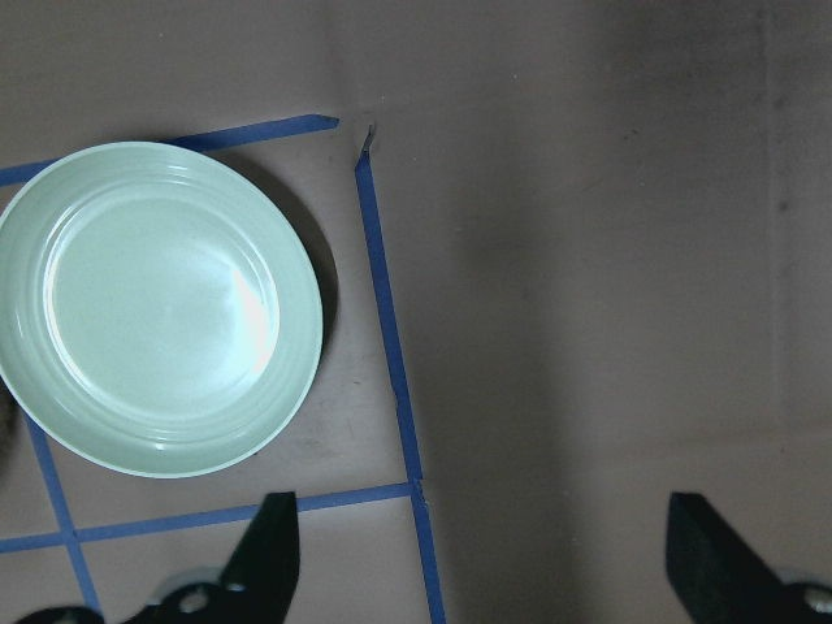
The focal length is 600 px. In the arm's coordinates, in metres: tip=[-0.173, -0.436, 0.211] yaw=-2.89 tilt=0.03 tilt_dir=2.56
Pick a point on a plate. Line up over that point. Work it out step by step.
Plate: at (160, 298)
Going straight down, the gripper lands at: (433, 357)
Error right in the picture ≈ -0.165 m
Error up in the picture ≈ 0.041 m
Picture right, in the arm's axes = (cos(yaw), sin(yaw)) = (cos(-2.89), sin(-2.89)) = (-0.969, -0.249)
Picture up, in the arm's axes = (-sin(yaw), cos(yaw)) = (0.249, -0.969)
Move = error right × picture right + error up × picture up = -0.165 × (-0.969, -0.249) + 0.041 × (0.249, -0.969) = (0.170, 0.001) m
Goal = tip + move = (-0.173, -0.436) + (0.170, 0.001) = (-0.003, -0.435) m
Length of the move = √(0.170² + 0.001²) = 0.170 m
Lined up to begin with (within 0.02 m)? 0.170 ≥ 0.02, so no
